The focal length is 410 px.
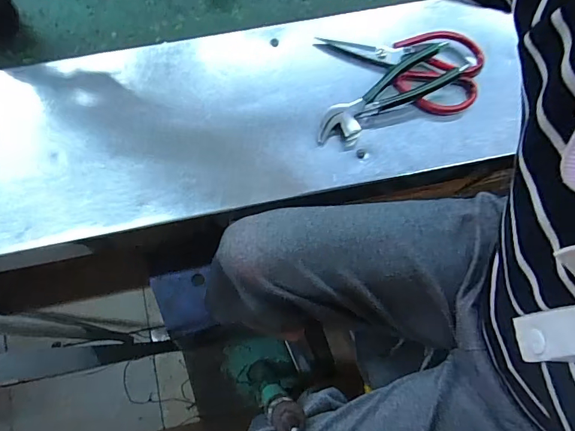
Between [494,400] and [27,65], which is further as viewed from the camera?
[27,65]

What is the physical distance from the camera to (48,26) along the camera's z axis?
53.7cm

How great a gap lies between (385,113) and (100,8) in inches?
16.10

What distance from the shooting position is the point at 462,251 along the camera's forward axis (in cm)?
47.8

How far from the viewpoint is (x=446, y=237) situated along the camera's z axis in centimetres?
47.9

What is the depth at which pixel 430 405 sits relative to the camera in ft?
1.51

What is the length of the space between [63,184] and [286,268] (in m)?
0.28

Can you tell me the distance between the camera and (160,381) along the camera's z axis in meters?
1.14

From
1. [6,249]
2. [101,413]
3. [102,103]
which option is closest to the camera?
[6,249]

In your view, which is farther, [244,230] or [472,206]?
[472,206]

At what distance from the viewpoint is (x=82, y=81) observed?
1.625 feet

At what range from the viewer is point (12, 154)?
45.8 centimetres

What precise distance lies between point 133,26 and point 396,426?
1.933 feet

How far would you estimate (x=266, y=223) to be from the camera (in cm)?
45.7

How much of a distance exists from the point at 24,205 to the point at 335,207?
0.36 meters

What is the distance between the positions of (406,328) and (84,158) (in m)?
0.44

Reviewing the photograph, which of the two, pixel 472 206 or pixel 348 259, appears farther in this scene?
pixel 472 206

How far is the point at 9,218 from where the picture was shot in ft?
1.44

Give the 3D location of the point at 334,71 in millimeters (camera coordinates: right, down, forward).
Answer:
(58, -180, 528)

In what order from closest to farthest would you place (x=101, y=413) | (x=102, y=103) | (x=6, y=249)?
(x=6, y=249)
(x=102, y=103)
(x=101, y=413)

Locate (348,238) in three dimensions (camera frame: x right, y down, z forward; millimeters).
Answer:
(66, 26, 460)

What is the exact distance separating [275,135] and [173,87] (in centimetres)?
14.0

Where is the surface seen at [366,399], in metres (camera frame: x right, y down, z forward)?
(0.094, 0.221, 0.493)
